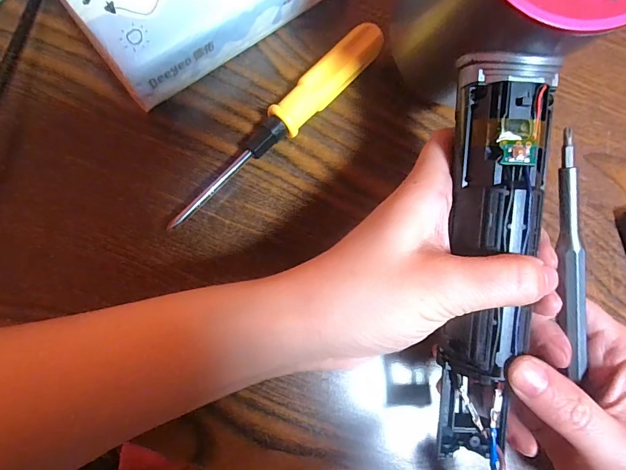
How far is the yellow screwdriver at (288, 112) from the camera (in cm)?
20.4
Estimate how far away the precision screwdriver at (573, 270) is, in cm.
15.5
